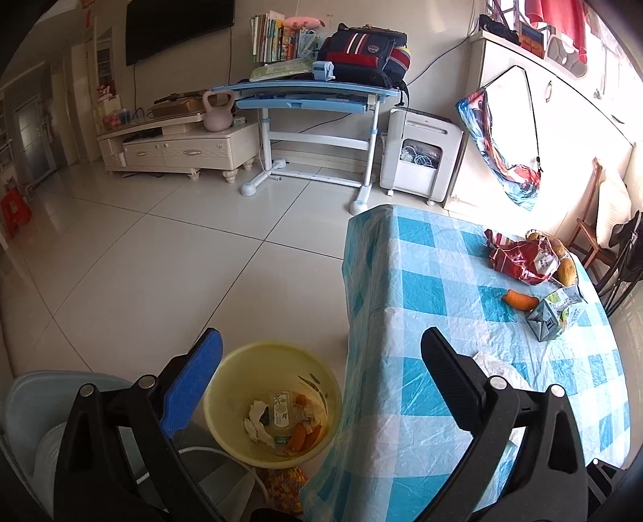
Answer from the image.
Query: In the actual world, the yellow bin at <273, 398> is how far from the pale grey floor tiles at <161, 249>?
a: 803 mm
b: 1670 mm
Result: a: 803 mm
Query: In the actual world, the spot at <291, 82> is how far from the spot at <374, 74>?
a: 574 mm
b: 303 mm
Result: b: 303 mm
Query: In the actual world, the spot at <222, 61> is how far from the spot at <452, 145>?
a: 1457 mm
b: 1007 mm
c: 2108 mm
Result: a: 1457 mm
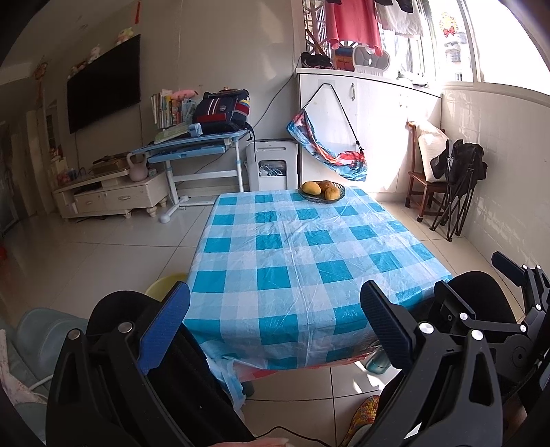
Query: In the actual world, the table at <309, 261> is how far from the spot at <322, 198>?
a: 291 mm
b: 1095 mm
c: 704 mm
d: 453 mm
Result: a: 291 mm
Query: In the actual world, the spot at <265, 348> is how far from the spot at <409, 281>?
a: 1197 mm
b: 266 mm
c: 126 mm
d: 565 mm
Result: b: 266 mm
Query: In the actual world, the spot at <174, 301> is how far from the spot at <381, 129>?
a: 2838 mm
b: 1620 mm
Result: b: 1620 mm
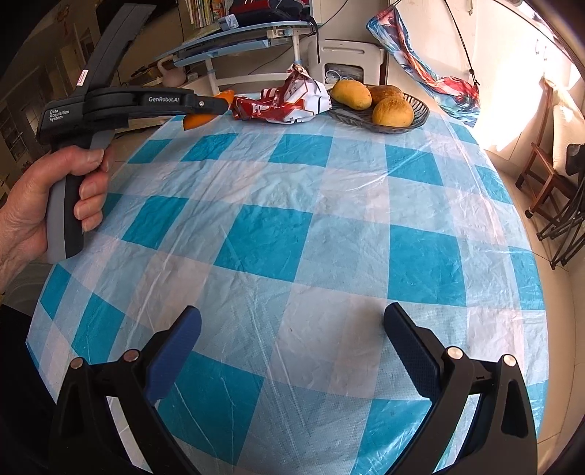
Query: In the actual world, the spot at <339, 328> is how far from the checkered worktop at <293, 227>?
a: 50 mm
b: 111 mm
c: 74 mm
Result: c: 74 mm
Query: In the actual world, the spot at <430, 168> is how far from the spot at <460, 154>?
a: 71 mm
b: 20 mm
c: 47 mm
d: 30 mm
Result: a: 71 mm
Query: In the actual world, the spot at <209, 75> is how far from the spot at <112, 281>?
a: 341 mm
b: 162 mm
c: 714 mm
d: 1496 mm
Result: d: 1496 mm
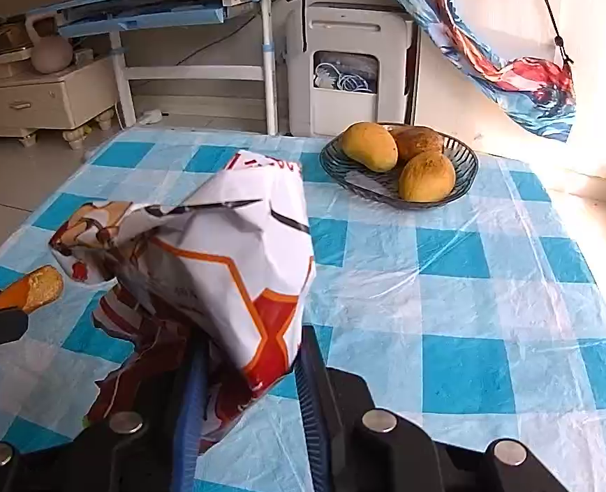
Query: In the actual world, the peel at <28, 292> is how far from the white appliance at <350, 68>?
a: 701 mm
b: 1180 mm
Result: b: 1180 mm
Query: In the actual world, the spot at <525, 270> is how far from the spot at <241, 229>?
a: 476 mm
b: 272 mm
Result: b: 272 mm
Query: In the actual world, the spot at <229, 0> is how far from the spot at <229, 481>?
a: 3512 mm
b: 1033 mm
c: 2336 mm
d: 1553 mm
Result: b: 1033 mm
